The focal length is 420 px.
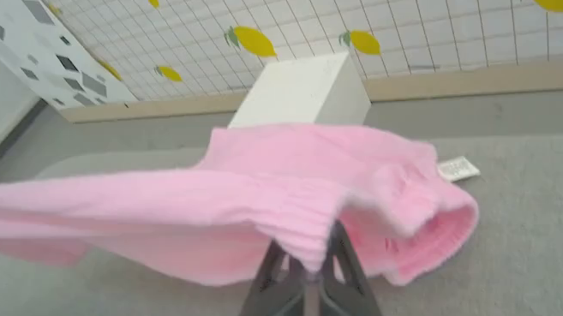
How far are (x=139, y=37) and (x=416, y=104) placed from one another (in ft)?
2.161

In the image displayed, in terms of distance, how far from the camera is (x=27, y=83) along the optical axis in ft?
4.745

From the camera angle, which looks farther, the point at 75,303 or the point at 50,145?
the point at 50,145

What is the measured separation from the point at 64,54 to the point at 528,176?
4.101ft

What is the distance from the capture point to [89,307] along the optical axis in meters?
0.352

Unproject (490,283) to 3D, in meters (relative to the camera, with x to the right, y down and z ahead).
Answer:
(0.112, 0.067, 0.218)

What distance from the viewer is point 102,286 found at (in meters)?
0.363

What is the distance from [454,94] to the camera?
770 millimetres

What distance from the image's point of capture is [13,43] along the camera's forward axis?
127.3cm

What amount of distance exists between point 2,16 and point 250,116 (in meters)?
0.854

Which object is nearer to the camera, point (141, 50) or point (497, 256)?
point (497, 256)

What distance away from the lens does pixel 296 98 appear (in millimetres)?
783

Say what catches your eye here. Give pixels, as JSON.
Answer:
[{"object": "small white label", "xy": [457, 169]}, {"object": "garment", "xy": [192, 212]}]

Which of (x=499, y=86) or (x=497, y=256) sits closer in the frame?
(x=497, y=256)

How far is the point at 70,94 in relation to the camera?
1405 mm

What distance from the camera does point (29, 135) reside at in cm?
173.8

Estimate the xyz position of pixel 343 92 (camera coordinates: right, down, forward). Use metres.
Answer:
(0.116, -0.121, 0.792)

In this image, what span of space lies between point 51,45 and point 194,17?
0.540 metres
